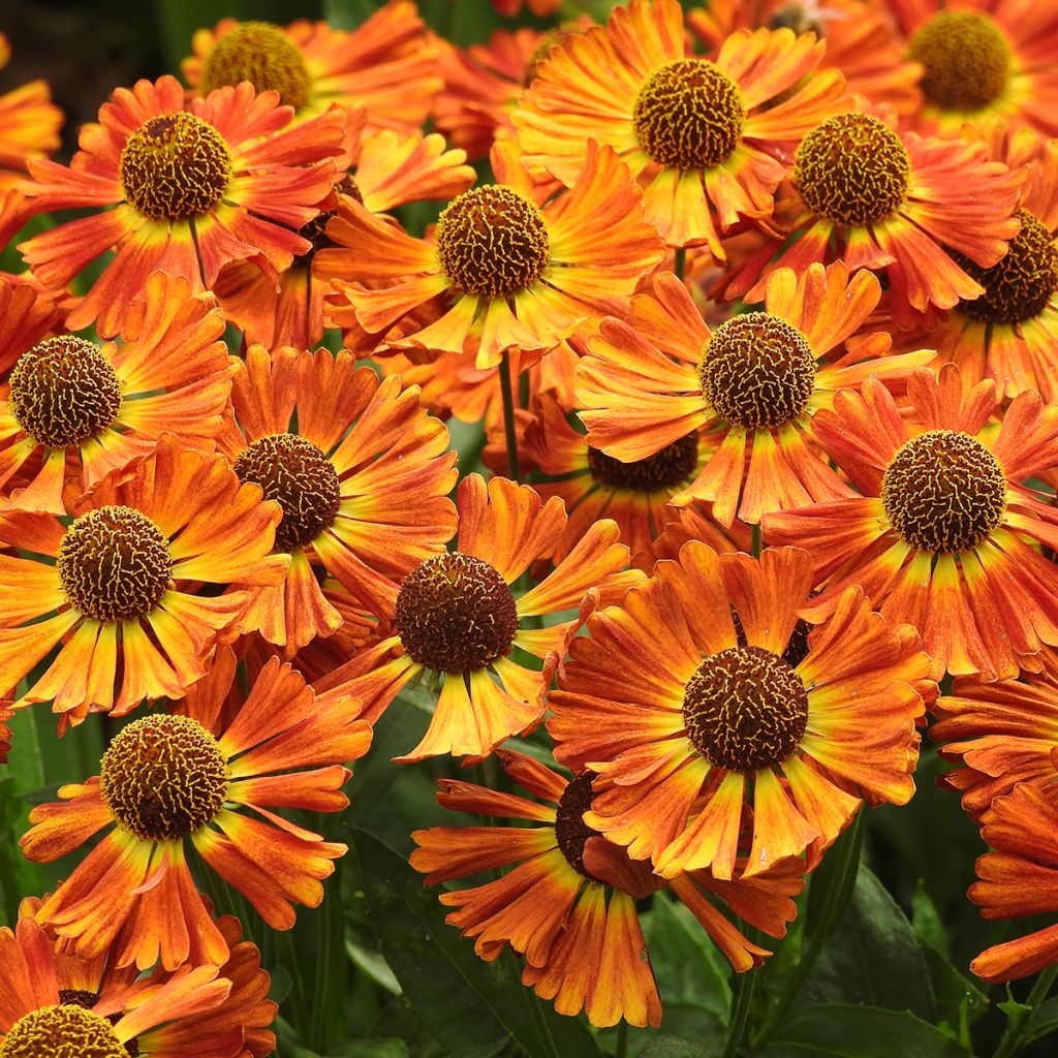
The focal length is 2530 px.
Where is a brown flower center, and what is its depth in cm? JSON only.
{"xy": [745, 709], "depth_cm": 36.7}
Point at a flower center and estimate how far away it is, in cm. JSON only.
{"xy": [163, 778], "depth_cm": 36.9}
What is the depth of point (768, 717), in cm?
36.6
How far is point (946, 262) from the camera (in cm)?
43.5
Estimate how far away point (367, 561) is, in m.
0.41
